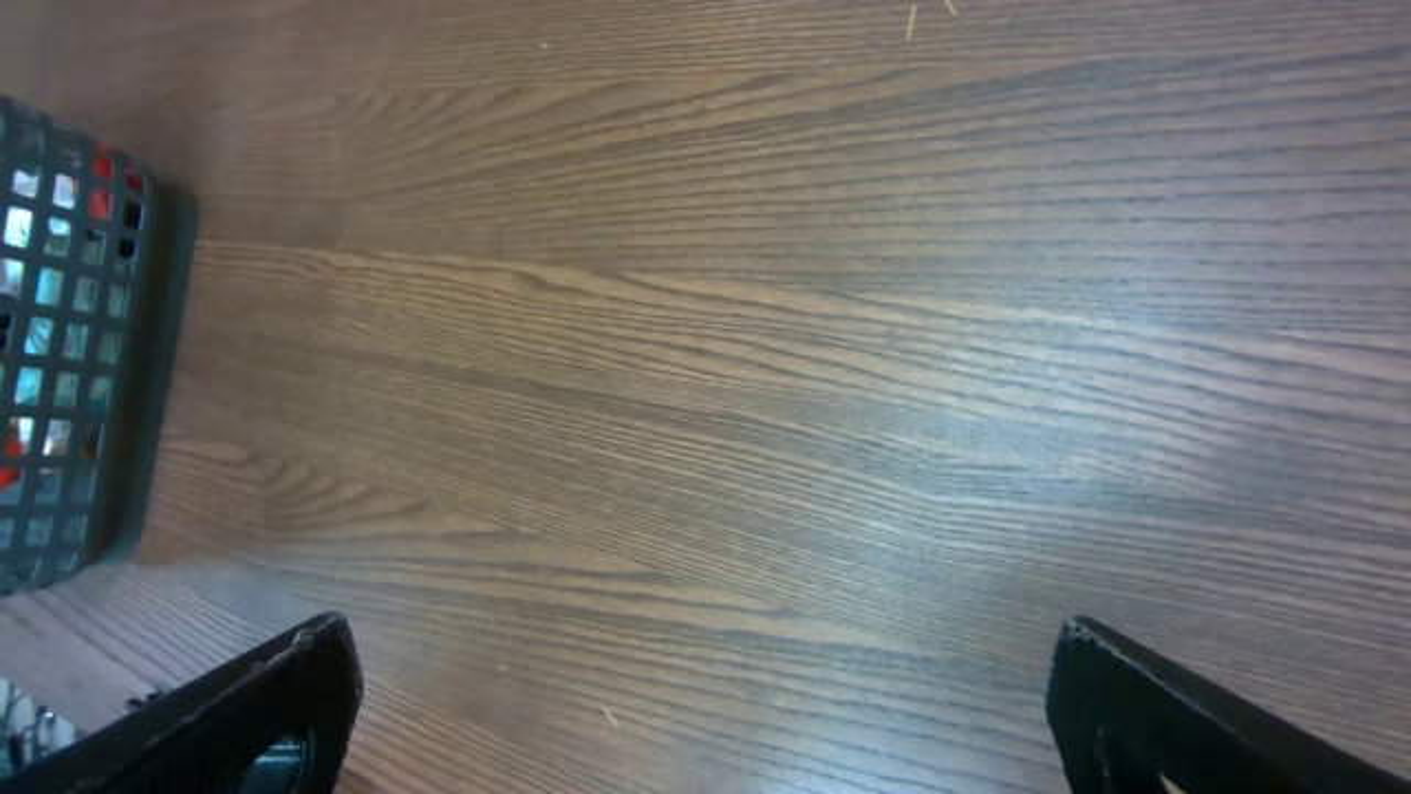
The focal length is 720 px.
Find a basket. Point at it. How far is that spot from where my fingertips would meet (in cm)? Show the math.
Where the fingertips would meet: at (697, 656), depth ≈ 9.5 cm
Basket: at (100, 223), depth ≈ 53.0 cm
Forward = object depth - fingertip depth = 53.0 - 9.5 = 43.5 cm
Right of the fingertips ≈ -44.8 cm
Down from the fingertips ≈ -16.2 cm
Straight-line distance = sqrt(forward^2 + right^2 + down^2) = sqrt(43.5^2 + (-44.8)^2 + (-16.2)^2) = 64.5 cm
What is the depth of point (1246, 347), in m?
0.294
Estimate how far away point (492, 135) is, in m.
0.483
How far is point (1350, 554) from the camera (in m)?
0.272
